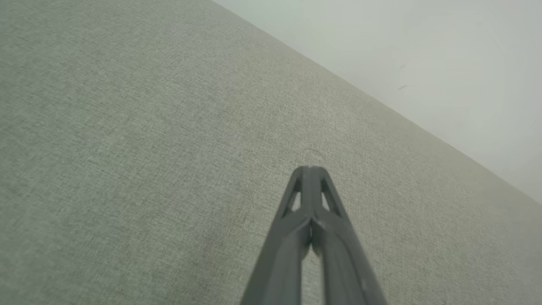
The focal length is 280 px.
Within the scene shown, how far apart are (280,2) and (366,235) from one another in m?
0.520

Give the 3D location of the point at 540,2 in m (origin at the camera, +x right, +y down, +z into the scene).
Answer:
(0.515, -0.291, 0.474)

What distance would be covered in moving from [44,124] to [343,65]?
568mm

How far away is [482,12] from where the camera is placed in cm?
50.7

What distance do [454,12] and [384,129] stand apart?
36.1cm

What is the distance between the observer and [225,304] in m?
0.151

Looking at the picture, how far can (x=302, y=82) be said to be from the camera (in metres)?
0.343

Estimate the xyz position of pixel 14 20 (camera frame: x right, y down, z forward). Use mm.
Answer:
(-195, -101, 225)

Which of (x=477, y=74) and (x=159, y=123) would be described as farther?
(x=477, y=74)

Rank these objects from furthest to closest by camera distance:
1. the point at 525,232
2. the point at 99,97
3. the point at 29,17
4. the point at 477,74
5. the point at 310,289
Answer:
the point at 477,74
the point at 525,232
the point at 29,17
the point at 99,97
the point at 310,289

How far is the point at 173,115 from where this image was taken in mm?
220

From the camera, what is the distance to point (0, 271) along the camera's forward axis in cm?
12.5

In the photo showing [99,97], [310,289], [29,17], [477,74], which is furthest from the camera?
[477,74]

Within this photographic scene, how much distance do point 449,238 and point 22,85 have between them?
367mm

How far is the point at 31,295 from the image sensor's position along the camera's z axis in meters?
0.125

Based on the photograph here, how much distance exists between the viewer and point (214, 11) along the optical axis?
39.6cm

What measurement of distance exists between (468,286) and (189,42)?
14.09 inches

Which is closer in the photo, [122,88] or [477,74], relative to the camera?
[122,88]

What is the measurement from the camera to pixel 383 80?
0.624 meters

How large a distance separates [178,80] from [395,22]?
494 mm

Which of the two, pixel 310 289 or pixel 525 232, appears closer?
pixel 310 289

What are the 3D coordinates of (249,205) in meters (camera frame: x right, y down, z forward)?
(-0.015, 0.036, 0.193)

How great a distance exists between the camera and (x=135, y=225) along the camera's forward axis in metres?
0.159
